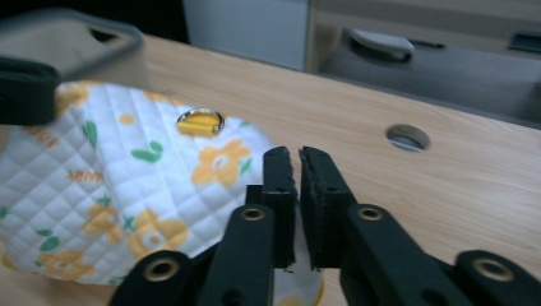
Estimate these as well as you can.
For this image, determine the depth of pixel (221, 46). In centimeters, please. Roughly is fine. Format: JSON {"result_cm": 160}
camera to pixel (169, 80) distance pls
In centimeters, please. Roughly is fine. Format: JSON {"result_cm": 42}
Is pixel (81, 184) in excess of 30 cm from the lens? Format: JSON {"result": false}
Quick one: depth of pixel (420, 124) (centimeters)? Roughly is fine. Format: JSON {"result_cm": 34}
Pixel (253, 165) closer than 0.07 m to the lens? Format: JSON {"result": false}
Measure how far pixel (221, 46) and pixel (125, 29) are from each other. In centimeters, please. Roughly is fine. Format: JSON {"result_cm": 133}
